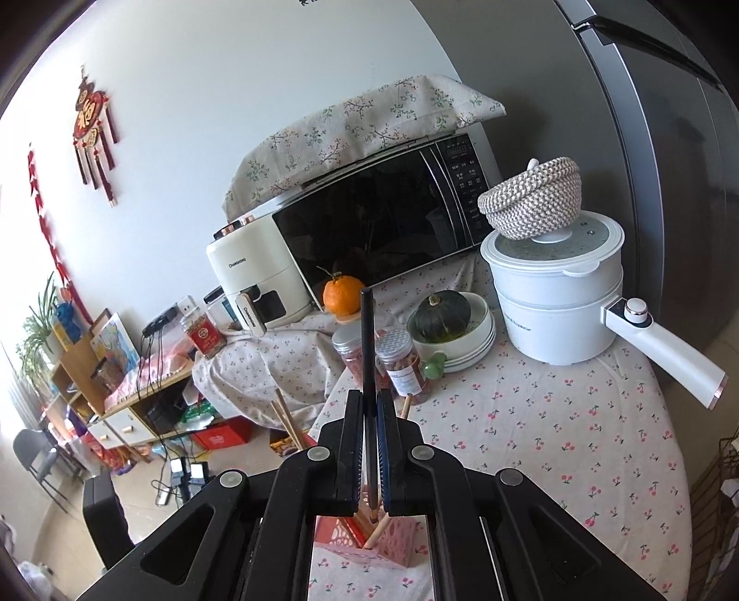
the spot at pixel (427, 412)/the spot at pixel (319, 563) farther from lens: The spot at pixel (427, 412)
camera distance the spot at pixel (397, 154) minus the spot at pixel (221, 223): -0.37 m
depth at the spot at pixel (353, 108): 0.42 m
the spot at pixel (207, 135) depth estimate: 0.69 m
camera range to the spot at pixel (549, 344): 0.36 m
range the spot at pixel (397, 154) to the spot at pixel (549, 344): 0.44 m
